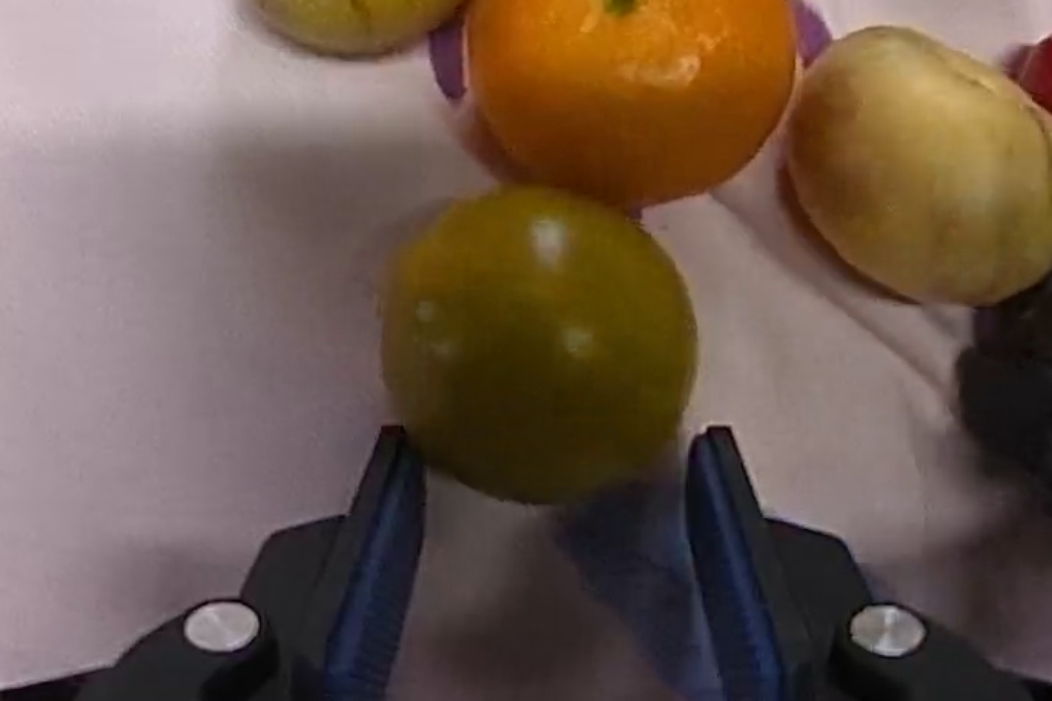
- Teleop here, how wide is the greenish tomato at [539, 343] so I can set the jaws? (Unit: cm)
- 3.8 centimetres.
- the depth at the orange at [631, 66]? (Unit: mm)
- 113 millimetres.
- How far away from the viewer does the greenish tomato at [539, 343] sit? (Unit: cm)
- 10.3 centimetres.
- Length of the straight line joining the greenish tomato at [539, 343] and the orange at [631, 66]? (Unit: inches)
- 1.4 inches.
